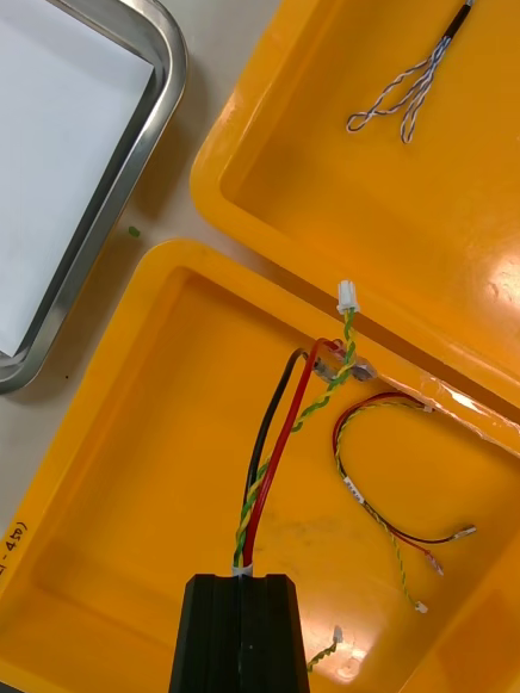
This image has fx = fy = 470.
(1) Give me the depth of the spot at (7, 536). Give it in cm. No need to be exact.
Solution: Roughly 27 cm
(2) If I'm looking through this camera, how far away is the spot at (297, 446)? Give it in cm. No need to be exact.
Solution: Roughly 33 cm
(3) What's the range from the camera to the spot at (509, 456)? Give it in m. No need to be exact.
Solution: Roughly 0.34 m
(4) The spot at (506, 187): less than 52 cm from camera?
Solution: Yes
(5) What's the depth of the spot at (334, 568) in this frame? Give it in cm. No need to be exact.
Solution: Roughly 35 cm
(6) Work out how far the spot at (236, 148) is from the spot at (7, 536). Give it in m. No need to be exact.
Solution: Roughly 0.26 m
